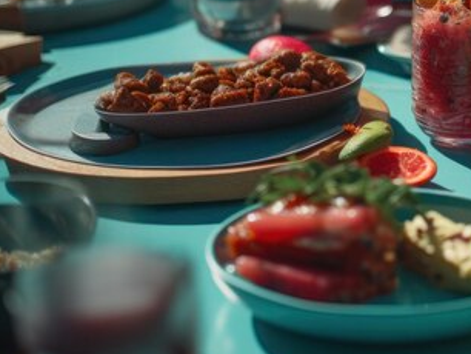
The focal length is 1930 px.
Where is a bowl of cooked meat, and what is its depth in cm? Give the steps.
Location: (230, 94)
Opposite edges: (94, 106), (359, 82)
Span in pixels = √((359 − 94)² + (106 − 82)²) = 266 px
Actual span ≈ 17.8 cm
Distance = focal length × actual span / span in pixels = 1930 × 17.8 / 266 = 129.2 cm
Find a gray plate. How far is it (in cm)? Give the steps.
Location: (200, 151)
Opposite edges: (6, 123), (339, 133)
Span in pixels = √((339 − 6)² + (133 − 123)²) = 333 px
Actual span ≈ 22.2 cm
Distance = focal length × actual span / span in pixels = 1930 × 22.2 / 333 = 128.7 cm
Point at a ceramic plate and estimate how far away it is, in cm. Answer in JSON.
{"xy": [414, 290], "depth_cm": 108.6}
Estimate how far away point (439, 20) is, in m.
1.290
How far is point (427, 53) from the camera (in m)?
1.300
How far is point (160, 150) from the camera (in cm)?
126.4
